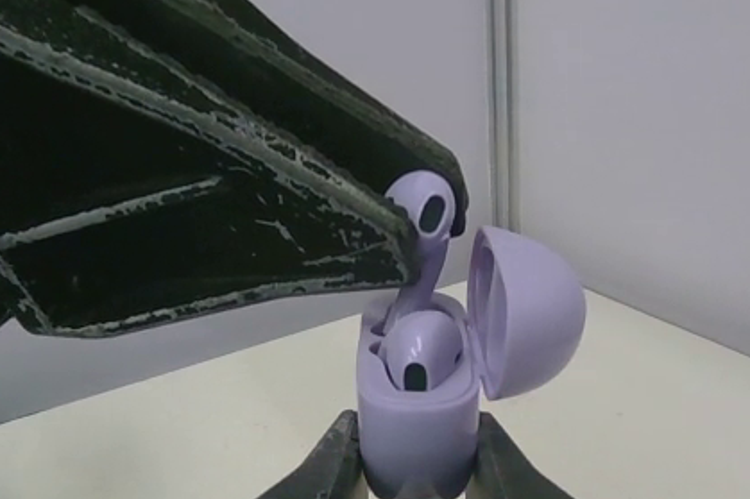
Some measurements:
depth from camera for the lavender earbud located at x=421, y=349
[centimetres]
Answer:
11.0
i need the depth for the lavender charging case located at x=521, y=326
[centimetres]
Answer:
10.4
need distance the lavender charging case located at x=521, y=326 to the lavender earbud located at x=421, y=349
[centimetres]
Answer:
1.6
